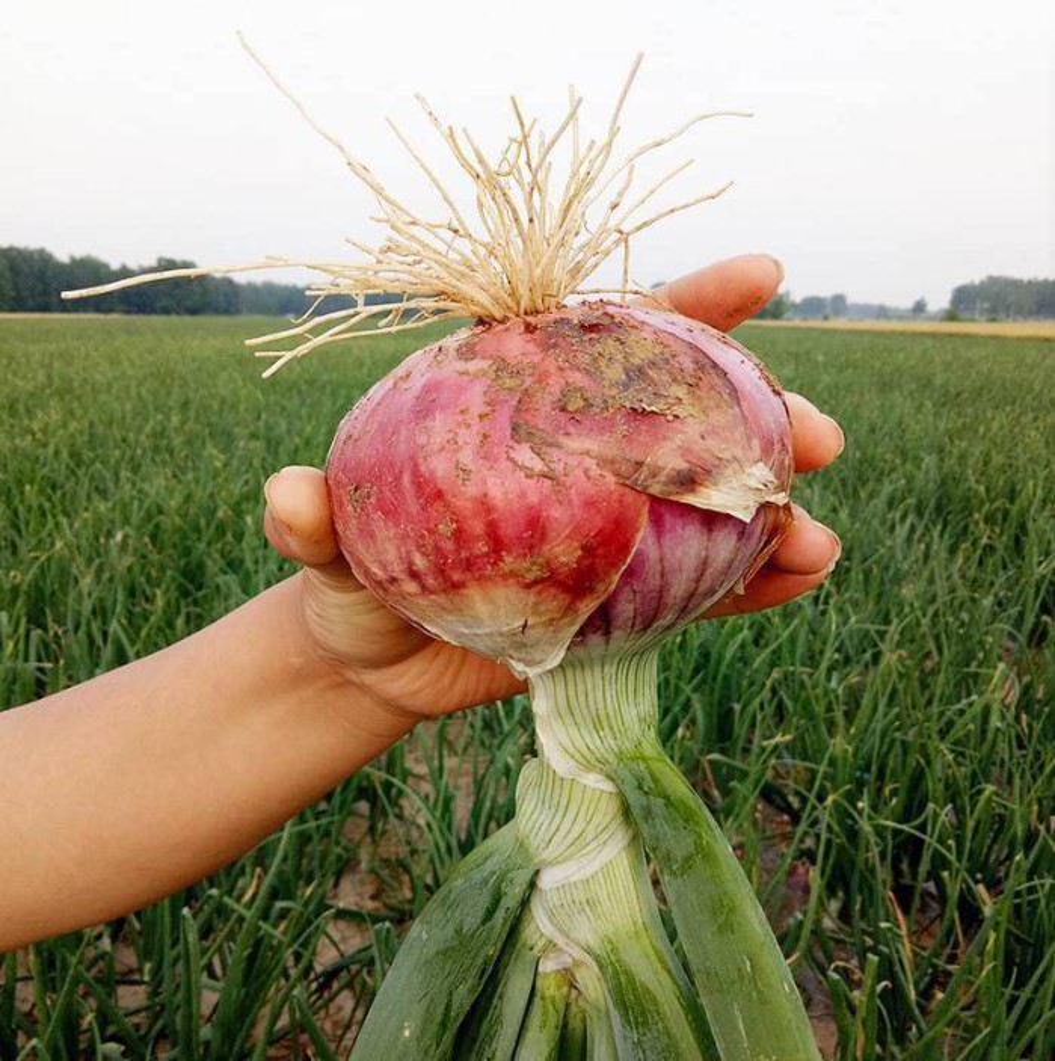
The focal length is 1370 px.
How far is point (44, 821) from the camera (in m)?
0.427
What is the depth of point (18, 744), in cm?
43.5
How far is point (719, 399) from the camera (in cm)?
32.0
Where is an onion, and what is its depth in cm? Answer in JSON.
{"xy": [562, 479], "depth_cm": 30.3}
